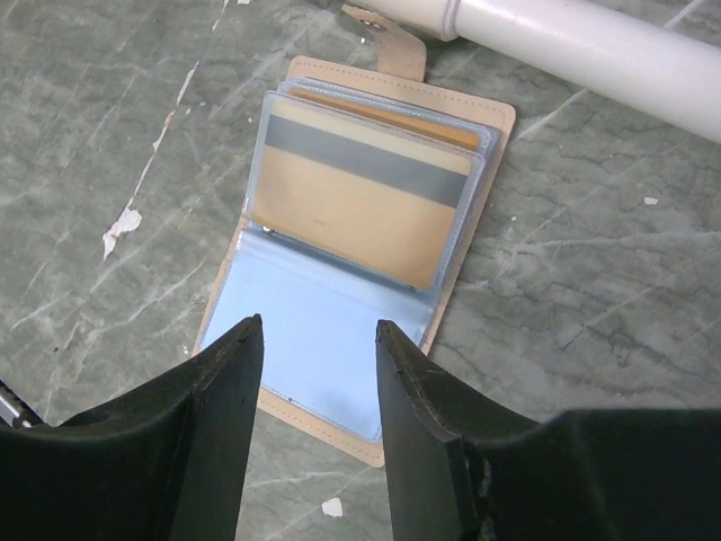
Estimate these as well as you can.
> Is it more than 400 mm from the camera to the tan card holder located at x=367, y=203?
no
> When you look at this photo, can you tell me which of the two, the point at x=148, y=107 or the point at x=703, y=258, is positioned farther away from the camera that took it?
the point at x=148, y=107
> How far into the scene is the point at x=301, y=60, counting from the camera? A rough figure will do.
222 mm
